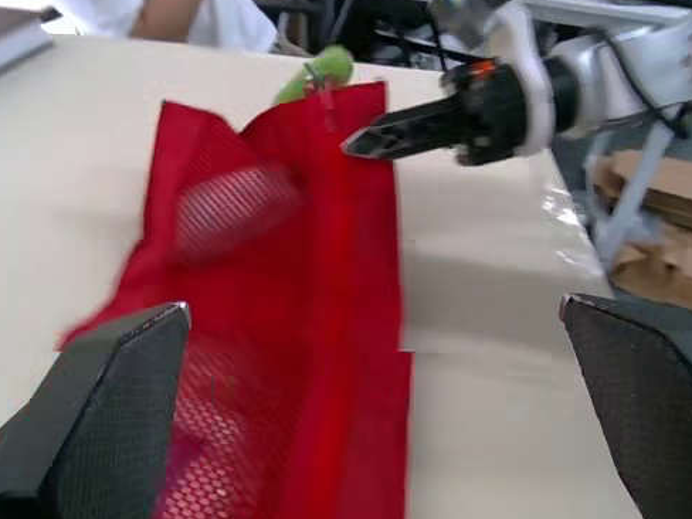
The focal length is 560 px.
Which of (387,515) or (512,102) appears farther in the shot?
(512,102)

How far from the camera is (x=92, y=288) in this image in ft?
1.050

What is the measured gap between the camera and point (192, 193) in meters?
0.320

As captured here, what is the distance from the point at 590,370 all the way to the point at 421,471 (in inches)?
6.78

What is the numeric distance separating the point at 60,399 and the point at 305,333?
0.728 feet

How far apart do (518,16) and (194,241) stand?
218 mm

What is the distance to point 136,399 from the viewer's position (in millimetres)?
76

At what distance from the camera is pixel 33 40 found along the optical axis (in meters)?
0.607

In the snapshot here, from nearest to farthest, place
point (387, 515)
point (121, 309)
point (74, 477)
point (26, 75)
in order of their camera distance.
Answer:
point (74, 477)
point (387, 515)
point (121, 309)
point (26, 75)

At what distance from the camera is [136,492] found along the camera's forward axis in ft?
0.244

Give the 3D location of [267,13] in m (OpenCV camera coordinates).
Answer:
(-0.186, -0.581, 1.313)

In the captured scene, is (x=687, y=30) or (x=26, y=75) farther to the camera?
(x=26, y=75)

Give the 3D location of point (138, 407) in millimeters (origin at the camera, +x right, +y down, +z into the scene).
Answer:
(-29, 21, 76)

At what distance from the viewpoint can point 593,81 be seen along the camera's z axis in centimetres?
32.2

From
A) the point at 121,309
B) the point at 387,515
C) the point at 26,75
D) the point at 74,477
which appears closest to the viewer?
the point at 74,477

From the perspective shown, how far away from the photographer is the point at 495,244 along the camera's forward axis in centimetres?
39.8

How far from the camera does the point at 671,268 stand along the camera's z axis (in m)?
1.383

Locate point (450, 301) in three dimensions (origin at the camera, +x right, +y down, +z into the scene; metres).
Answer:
(0.064, 0.026, 0.345)

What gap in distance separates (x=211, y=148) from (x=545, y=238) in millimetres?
243

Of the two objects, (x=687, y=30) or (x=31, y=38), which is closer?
(x=687, y=30)

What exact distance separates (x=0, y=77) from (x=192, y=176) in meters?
0.375

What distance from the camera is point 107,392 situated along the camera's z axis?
0.219 ft

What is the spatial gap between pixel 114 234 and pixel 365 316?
0.180 metres
